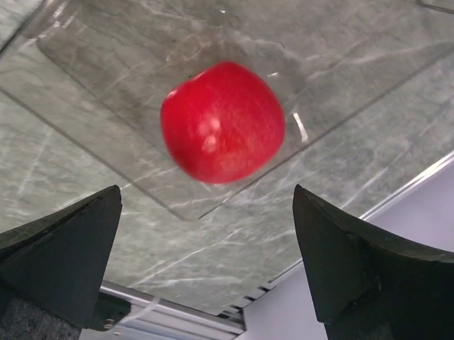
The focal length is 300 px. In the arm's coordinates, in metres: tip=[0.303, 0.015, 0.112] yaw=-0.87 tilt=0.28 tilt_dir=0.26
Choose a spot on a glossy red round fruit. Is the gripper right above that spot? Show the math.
Glossy red round fruit: pixel (223, 121)
Where the gripper would land: (200, 158)
Gap right in the image ≈ 0.013 m
Gap up in the image ≈ 0.022 m
Image right, in the arm's axes = (cos(yaw), sin(yaw)) = (cos(-0.87), sin(-0.87)) = (0.645, -0.764)
Image up, in the arm's axes = (-sin(yaw), cos(yaw)) = (0.764, 0.645)
Move = gap right · image right + gap up · image up = 0.013 · (0.645, -0.764) + 0.022 · (0.764, 0.645) = (0.025, 0.004) m
New position = tip + move = (0.303, 0.015) + (0.025, 0.004) = (0.328, 0.019) m
Length of the move = √(0.025² + 0.004²) = 0.025 m
Lined up (within 0.02 m)? 0.025 ≥ 0.02, so no
